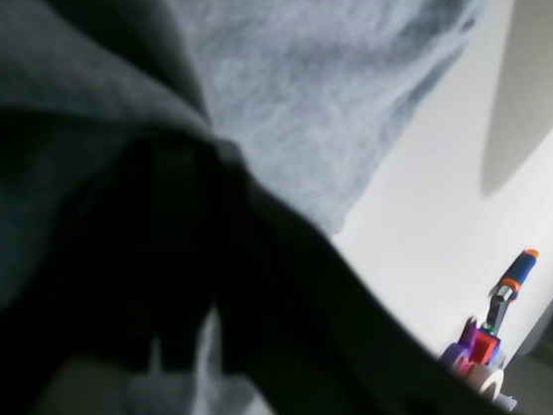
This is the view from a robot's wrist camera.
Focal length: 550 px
Question: From where this photo was taken, how far away is point [463, 276]? (Unit: centimeters)
Answer: 60.8 centimeters.

Question: So how far away from us is point [367, 122] in this picture? (Unit: centimeters)
Answer: 26.8 centimeters.

Question: Give me the depth of point [291, 35]. (Unit: centimeters)
Answer: 20.0 centimeters.

Question: Tell me the depth offset from point [262, 126] to point [476, 181]. (Unit: centimeters)
Answer: 29.9 centimeters.

Question: I need to know if point [469, 240] is closer than 31 centimeters to the camera. Yes or no?
Answer: No.

Question: point [466, 334] further than 170 centimeters from cam
Yes or no?
Answer: No.

